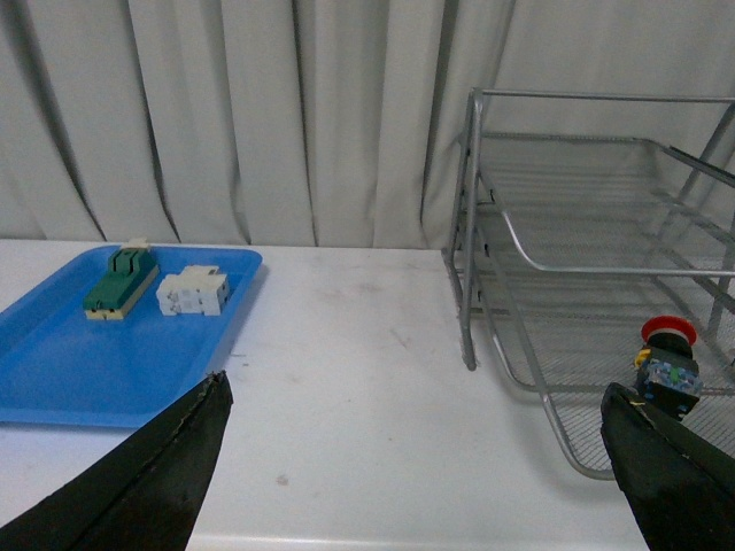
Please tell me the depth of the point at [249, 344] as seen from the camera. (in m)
About 0.525 metres.
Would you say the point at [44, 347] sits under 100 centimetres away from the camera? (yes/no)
yes
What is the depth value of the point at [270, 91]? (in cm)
The point at [270, 91] sits about 59.2 centimetres away.
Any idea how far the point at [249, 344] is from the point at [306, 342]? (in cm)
About 6.4 centimetres.
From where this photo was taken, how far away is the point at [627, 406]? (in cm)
Close to 8.9 centimetres.
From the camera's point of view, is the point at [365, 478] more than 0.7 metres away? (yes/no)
no
